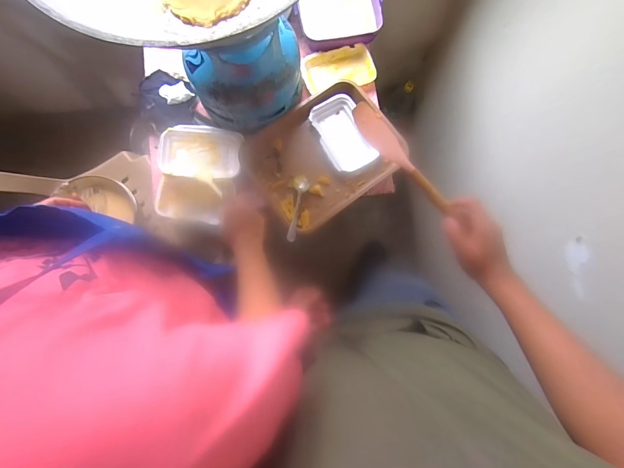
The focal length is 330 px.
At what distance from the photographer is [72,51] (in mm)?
1652

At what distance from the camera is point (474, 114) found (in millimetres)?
1051

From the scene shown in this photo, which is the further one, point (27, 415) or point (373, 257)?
point (373, 257)

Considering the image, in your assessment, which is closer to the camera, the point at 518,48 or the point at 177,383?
the point at 177,383

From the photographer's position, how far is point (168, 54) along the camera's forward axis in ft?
3.183

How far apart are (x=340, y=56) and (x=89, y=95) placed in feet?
5.070

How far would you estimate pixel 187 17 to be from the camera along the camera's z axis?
0.530 m

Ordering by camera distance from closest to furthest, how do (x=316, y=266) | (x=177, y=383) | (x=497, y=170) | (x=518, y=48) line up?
1. (x=177, y=383)
2. (x=518, y=48)
3. (x=497, y=170)
4. (x=316, y=266)

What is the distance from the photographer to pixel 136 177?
124.0 cm

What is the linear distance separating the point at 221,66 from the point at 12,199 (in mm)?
891

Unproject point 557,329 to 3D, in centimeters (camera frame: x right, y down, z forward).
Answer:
(32.2, 12.5, 43.7)

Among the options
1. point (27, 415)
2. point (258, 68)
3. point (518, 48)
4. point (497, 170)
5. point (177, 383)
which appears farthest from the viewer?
point (497, 170)

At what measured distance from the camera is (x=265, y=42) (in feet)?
2.189

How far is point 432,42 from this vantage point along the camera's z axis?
1276 mm

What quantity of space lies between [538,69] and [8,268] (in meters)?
1.031

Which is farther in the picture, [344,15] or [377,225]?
[377,225]

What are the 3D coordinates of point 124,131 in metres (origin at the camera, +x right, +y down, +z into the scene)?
(-1.080, -0.592, 1.919)

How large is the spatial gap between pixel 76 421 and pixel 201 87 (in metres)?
0.769

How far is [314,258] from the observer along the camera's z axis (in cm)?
149.7

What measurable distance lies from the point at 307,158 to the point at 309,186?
8.7 centimetres

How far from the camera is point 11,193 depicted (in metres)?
1.066

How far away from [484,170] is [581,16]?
1.376 feet

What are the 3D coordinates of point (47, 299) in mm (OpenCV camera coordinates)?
(-167, 41, 211)
